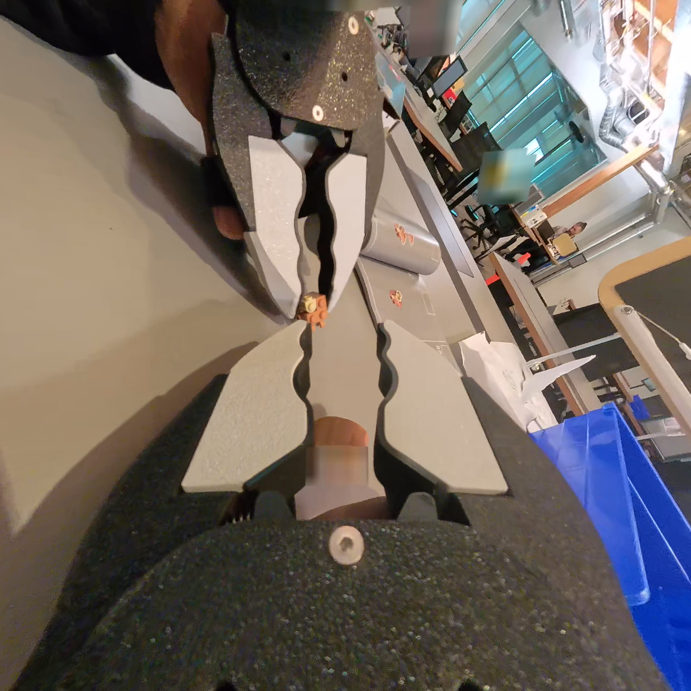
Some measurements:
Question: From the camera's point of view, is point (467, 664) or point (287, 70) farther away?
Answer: Between point (287, 70) and point (467, 664), the more distant from the lens is point (287, 70).

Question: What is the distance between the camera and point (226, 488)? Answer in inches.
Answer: From the viewpoint of this photo, point (226, 488) is 2.4in away.

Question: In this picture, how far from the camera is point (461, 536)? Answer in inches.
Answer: Judging by eye, point (461, 536) is 2.0in from the camera.

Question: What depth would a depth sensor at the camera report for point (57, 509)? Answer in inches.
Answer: Point (57, 509) has a depth from the camera of 3.6in.

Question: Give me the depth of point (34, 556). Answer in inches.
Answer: From the viewpoint of this photo, point (34, 556) is 3.4in away.

